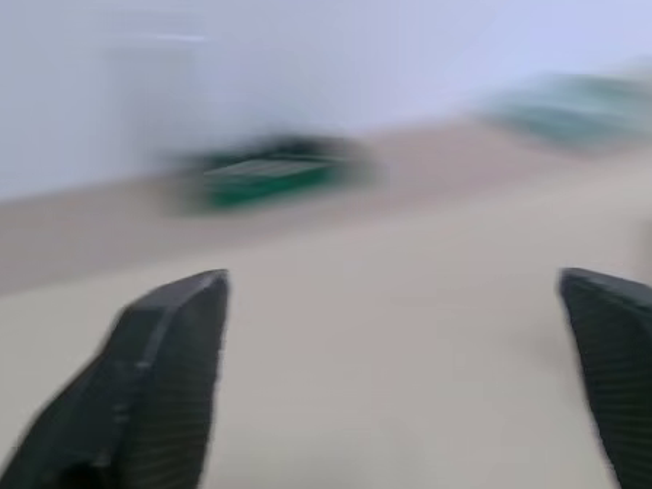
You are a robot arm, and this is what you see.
What's the distance from my viewpoint to pixel x=26, y=450?
(A) 13 cm
(B) 6 cm
Answer: (B) 6 cm
How far does the camera sit from pixel x=69, y=398?
(A) 6 cm
(B) 3 cm
Answer: (A) 6 cm
From the viewpoint of this shot, is pixel x=131, y=348 under 4 cm away?
(A) No
(B) Yes
Answer: (A) No
